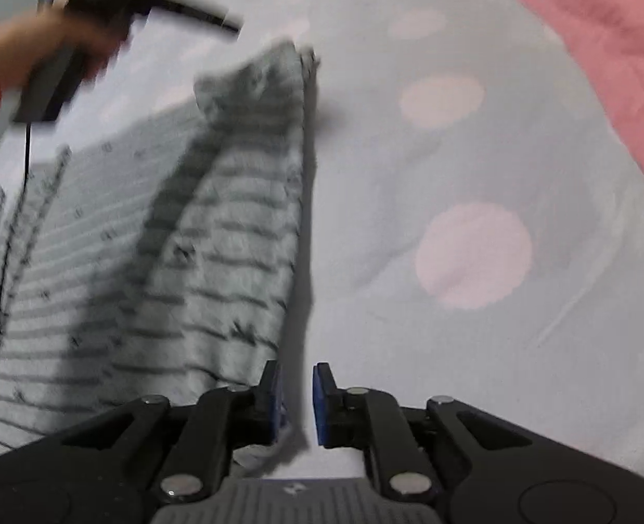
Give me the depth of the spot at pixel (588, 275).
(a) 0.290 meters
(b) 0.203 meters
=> b
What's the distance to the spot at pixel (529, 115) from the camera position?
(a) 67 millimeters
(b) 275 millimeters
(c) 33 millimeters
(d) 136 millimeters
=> b
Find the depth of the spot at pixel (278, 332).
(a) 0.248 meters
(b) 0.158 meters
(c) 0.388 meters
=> a
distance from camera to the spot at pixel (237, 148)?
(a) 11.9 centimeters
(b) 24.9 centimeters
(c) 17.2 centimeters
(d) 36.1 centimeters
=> d
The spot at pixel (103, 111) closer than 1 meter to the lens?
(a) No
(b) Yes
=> b
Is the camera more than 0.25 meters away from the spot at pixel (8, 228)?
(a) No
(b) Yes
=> b
